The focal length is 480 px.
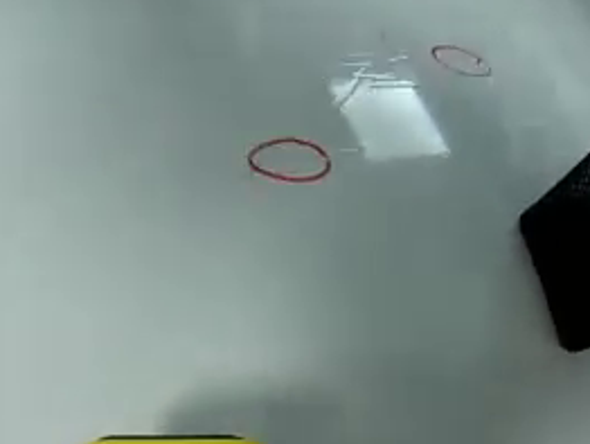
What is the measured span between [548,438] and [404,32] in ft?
0.762

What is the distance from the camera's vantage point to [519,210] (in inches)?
9.05

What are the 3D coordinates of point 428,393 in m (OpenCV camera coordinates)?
(0.056, 0.064, 0.177)

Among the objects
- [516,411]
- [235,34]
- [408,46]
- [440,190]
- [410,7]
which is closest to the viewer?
[516,411]

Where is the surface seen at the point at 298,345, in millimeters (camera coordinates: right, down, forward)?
(2, 46, 175)

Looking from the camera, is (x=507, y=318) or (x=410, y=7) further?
(x=410, y=7)

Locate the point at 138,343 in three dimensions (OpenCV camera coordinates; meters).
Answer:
(-0.058, 0.044, 0.164)

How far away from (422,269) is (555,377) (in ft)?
0.274

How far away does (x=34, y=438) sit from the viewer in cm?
14.0

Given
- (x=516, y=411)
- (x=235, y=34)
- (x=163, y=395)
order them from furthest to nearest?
1. (x=235, y=34)
2. (x=516, y=411)
3. (x=163, y=395)

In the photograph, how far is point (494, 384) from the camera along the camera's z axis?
18.4 cm

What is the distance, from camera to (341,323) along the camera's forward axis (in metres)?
0.182

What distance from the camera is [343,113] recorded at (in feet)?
0.765

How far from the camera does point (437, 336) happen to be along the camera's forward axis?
0.188 m

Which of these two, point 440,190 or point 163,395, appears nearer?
point 163,395

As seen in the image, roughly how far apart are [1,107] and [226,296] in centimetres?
15.3

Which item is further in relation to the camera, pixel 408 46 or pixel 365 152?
pixel 408 46

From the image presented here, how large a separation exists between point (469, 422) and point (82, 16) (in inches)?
11.29

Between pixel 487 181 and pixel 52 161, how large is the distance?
0.686 ft

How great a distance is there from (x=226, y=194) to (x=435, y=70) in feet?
0.507

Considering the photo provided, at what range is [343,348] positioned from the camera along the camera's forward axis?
0.178 meters

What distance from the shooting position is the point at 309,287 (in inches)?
7.36

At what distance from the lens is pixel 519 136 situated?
10.10 inches
